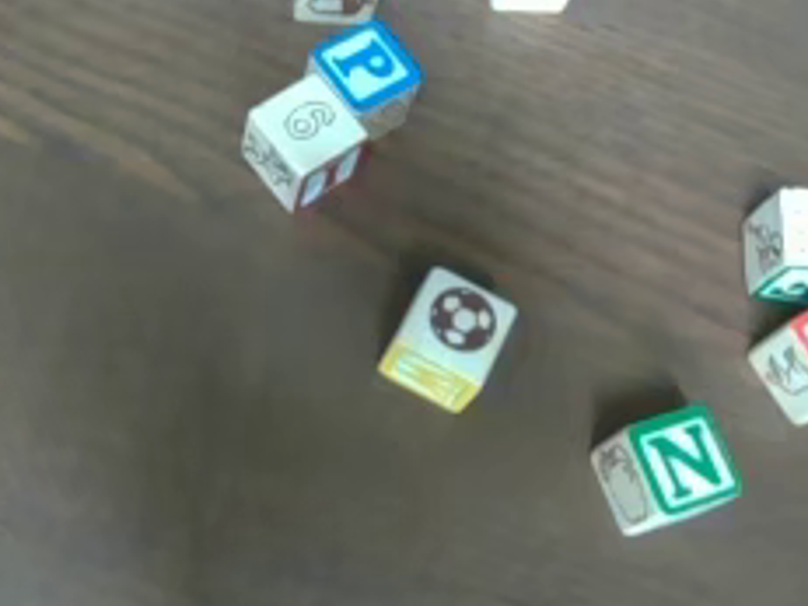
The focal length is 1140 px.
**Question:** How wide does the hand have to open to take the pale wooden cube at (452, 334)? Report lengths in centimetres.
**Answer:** 3.0

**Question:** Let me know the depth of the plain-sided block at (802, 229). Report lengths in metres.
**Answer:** 0.382

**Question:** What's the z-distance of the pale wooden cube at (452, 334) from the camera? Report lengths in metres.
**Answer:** 0.354

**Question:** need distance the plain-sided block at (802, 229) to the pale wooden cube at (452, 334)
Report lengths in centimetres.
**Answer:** 13.1

